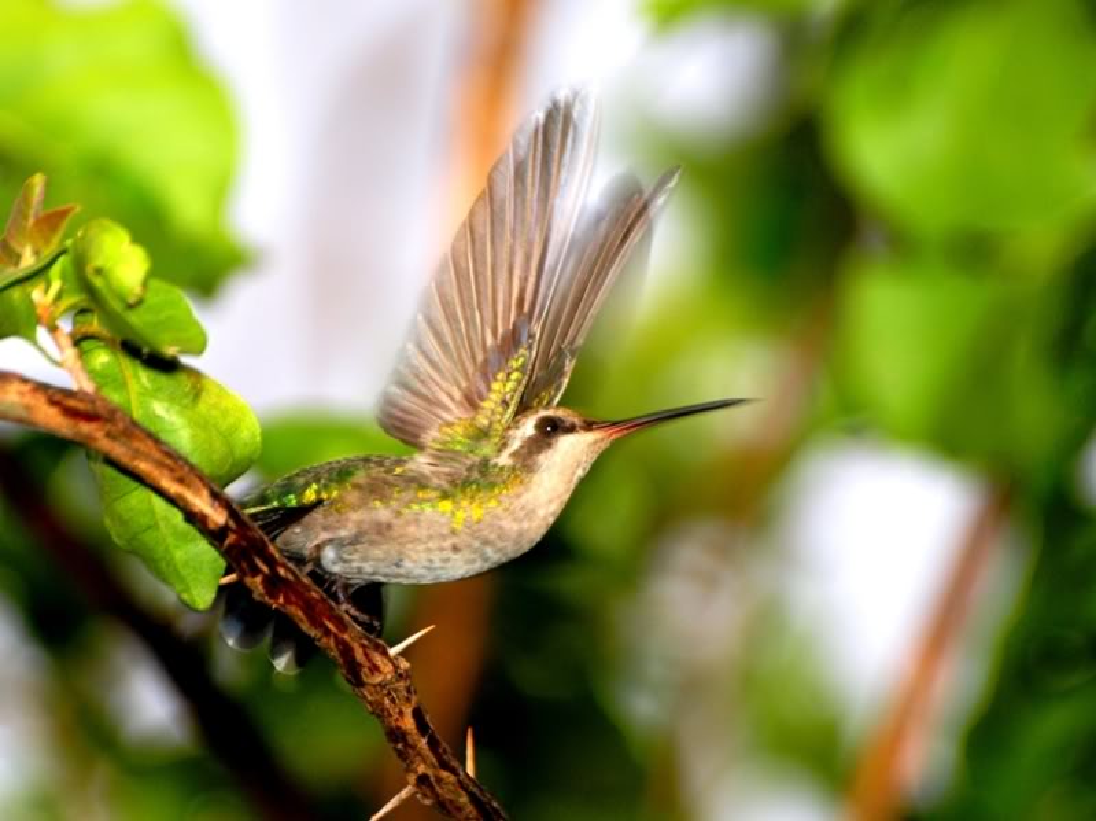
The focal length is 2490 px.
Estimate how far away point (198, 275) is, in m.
0.381
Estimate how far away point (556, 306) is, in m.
0.318
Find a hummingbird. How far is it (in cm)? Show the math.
Location: (472, 390)
Edge pixels: (291, 670), (596, 106)
Apparent size = sqrt((596 - 291)**2 + (670 - 106)**2) = 641 px
Physical size ~ 8.2 cm
Depth = focal length * physical size / apparent size = 2490 * 8.2 / 641 = 31.9 cm
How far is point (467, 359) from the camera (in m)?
0.323
